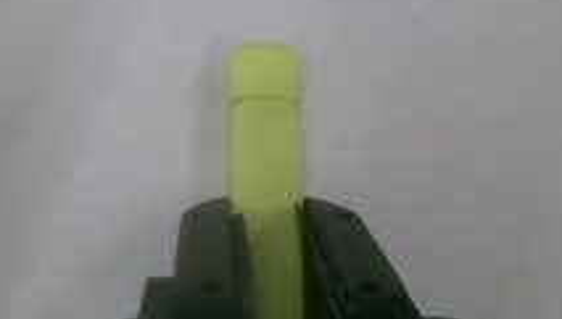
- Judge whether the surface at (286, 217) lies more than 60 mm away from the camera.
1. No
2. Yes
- 2
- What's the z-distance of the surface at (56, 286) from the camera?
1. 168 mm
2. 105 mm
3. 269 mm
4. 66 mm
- 2
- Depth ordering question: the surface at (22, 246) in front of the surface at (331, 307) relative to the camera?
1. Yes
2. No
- 2
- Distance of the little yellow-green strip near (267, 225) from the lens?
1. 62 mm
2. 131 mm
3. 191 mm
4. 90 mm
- 4
